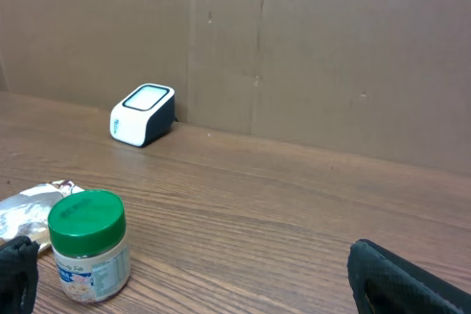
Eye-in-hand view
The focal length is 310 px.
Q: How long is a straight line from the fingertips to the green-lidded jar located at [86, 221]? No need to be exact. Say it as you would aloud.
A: eight inches
